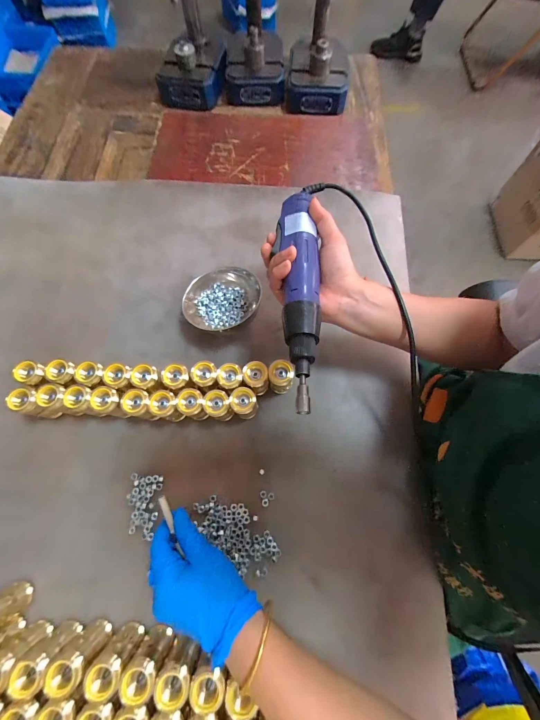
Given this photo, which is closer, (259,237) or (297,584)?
(297,584)

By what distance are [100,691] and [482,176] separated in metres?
1.875

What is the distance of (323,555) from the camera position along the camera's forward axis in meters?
0.336

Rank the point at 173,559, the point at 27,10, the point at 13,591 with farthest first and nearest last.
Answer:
the point at 27,10 → the point at 13,591 → the point at 173,559

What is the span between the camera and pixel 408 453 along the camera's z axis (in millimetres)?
359

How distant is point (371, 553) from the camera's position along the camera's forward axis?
0.335 m

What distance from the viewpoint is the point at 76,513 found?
1.131ft

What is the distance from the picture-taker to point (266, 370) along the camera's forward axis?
34.3 cm

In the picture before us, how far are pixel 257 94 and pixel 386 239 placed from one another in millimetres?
423

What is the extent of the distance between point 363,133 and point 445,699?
0.833 metres

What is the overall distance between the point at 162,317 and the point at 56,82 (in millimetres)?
656

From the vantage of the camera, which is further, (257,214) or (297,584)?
(257,214)

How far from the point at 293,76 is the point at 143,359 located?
2.028ft

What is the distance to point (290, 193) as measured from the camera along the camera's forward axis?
0.497 meters

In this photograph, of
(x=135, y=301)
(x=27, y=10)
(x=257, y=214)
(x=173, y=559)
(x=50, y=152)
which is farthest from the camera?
(x=27, y=10)

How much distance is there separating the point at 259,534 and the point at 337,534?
0.096 m

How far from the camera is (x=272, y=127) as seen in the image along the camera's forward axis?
1.772 ft

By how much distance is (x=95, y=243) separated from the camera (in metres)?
0.476

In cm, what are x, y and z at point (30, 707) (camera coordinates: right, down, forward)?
(-21.6, 31.3, 25.1)

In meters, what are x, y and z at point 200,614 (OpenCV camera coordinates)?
(-0.061, 0.223, 0.243)

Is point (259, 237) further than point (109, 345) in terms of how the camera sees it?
Yes

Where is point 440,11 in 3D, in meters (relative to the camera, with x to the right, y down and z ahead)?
(0.863, -1.765, 1.407)

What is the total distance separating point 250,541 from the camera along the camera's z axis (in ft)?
1.104
